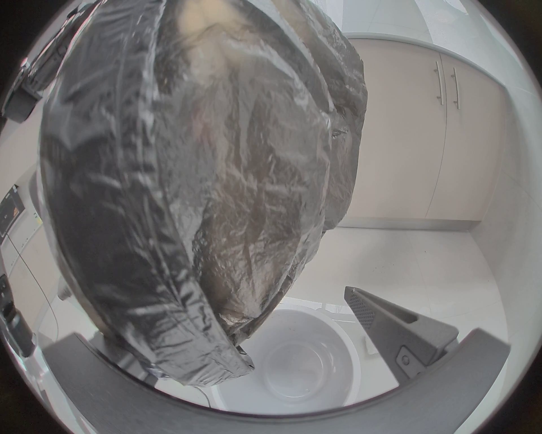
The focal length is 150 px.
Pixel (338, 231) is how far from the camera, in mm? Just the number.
684
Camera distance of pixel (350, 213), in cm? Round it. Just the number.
58
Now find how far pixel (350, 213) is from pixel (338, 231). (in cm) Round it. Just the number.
14
